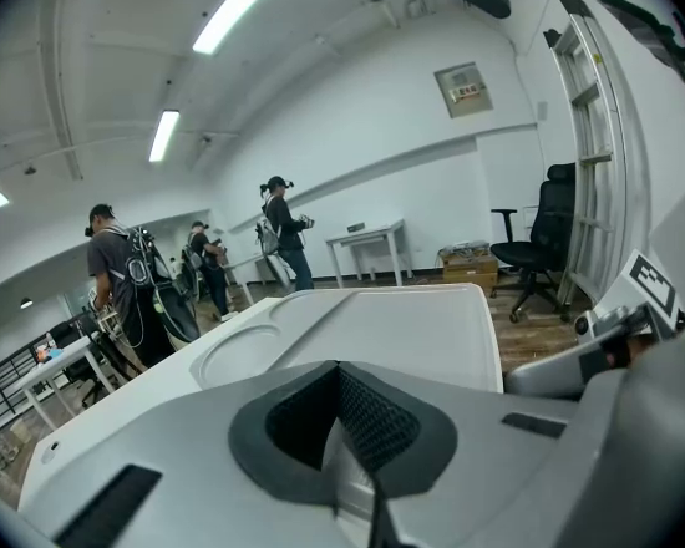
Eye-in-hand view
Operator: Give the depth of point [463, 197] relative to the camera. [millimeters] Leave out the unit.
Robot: 1790
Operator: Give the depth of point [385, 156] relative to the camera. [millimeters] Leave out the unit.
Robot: 1913
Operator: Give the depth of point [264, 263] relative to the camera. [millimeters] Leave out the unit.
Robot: 3794
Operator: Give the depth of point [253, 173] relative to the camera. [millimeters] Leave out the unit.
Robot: 2915
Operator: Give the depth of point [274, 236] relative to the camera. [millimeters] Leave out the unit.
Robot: 1687
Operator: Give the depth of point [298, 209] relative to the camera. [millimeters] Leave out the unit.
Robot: 2874
